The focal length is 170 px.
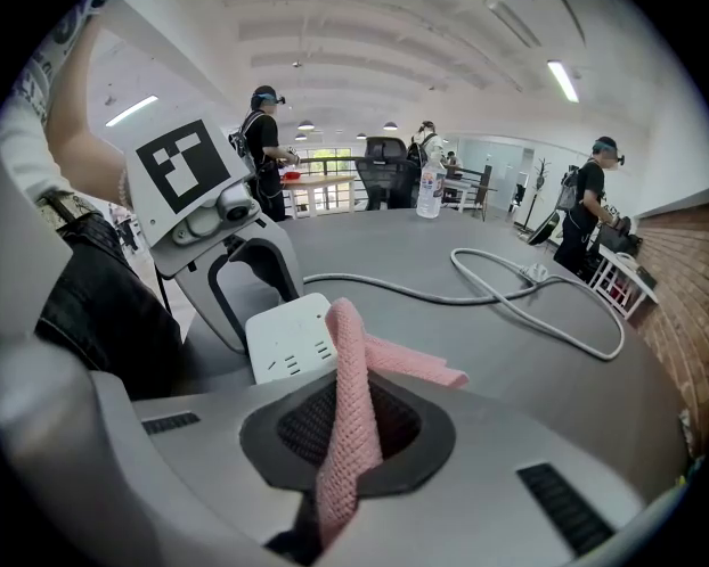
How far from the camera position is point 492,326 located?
17.3cm

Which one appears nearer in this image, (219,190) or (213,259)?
(219,190)

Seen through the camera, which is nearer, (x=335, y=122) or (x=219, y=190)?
(x=219, y=190)

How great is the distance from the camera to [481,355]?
5.71 inches

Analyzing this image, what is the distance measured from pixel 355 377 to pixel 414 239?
1.153 feet

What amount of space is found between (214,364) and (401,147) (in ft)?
4.792

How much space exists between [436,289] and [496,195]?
19.059 ft

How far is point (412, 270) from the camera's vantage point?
0.269m

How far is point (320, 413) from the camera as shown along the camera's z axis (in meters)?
0.069

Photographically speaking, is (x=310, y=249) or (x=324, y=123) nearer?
(x=310, y=249)

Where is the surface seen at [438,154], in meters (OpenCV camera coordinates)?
(0.257, -0.397, 0.414)

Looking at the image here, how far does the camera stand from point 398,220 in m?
0.482

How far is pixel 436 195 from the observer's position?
46.8cm

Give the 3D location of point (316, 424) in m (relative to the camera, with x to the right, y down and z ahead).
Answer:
(-0.018, 0.066, 0.065)

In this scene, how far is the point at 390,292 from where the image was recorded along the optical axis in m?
0.229

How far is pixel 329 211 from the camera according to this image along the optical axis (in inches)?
125.71

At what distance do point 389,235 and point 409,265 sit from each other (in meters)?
0.139

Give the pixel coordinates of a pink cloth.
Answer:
(355, 379)
